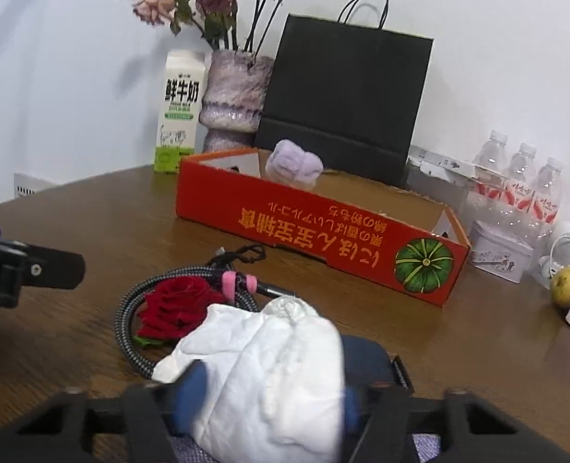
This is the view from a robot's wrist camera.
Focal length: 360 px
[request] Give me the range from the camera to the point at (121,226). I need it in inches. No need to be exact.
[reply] 14 in
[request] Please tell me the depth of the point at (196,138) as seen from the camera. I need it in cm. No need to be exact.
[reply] 68 cm
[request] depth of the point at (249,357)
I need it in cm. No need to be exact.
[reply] 11 cm
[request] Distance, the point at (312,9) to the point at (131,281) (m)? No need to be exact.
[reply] 0.63 m
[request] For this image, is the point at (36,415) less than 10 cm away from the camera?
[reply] Yes
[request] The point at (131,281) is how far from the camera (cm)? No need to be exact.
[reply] 26 cm
